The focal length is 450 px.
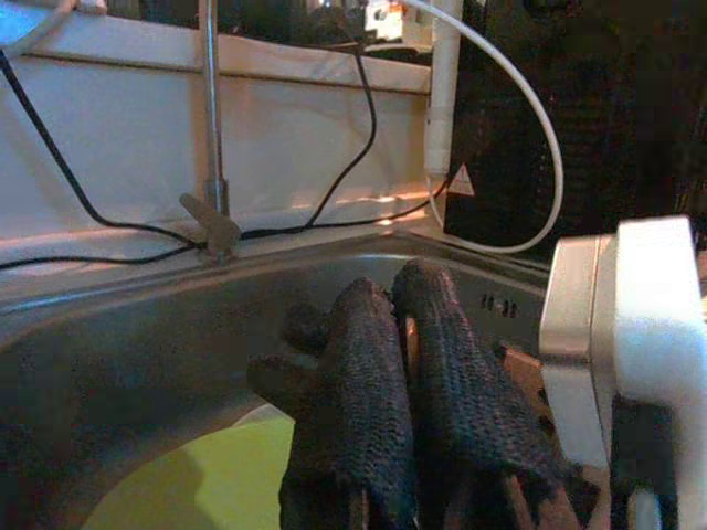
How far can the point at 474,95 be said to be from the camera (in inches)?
22.45

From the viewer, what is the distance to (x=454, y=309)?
0.258 feet

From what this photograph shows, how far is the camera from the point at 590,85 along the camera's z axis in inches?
18.28

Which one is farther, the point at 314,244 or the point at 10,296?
the point at 314,244

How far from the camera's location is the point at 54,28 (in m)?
0.379

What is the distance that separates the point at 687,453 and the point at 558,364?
0.093ft

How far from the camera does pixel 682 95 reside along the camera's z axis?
16.06 inches

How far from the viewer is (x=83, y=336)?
1.276 feet

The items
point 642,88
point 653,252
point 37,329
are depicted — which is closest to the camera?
point 653,252

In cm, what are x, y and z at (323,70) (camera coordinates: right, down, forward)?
(-4.0, -25.1, 55.5)

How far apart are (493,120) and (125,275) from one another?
1.518ft

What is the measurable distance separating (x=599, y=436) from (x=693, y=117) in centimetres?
43.6

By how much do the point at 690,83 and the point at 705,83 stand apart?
0.011m

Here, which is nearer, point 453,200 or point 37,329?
point 37,329

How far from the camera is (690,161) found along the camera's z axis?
41.3 cm

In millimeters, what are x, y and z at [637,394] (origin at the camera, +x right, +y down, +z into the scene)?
(47, 21, 74)

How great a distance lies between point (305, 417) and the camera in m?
0.063

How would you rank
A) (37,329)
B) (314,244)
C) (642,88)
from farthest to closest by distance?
(314,244) > (642,88) > (37,329)

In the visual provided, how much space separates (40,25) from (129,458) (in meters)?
0.388

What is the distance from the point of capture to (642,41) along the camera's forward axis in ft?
1.391

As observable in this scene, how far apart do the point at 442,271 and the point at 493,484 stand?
0.046 meters

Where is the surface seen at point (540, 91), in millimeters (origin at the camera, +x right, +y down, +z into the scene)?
(212, -204, 502)

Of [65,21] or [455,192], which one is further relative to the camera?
[455,192]
